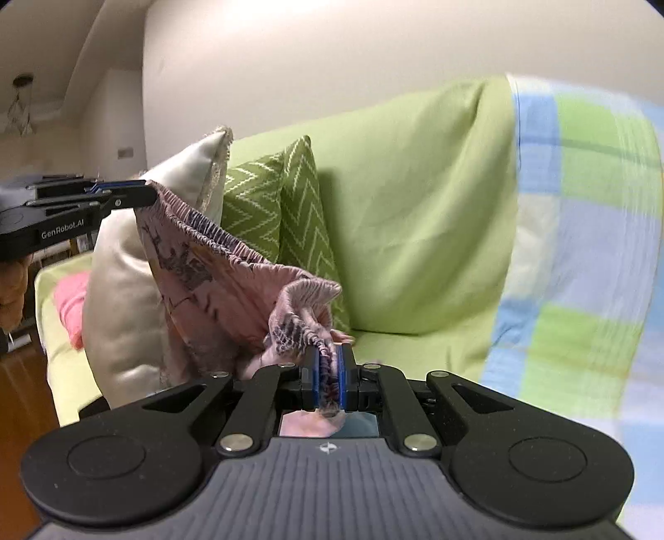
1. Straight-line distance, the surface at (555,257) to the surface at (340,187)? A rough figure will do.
Approximately 34 cm.
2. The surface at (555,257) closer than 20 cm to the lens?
Nope.
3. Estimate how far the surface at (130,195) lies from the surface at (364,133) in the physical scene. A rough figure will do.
Approximately 38 cm.
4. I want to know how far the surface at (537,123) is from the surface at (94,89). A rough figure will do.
Approximately 267 cm.
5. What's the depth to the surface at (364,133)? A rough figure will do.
Approximately 45 cm.
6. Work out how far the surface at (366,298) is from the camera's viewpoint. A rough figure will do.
Approximately 54 cm.
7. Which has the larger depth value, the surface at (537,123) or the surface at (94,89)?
The surface at (94,89).
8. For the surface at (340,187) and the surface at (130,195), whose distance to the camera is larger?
The surface at (340,187).
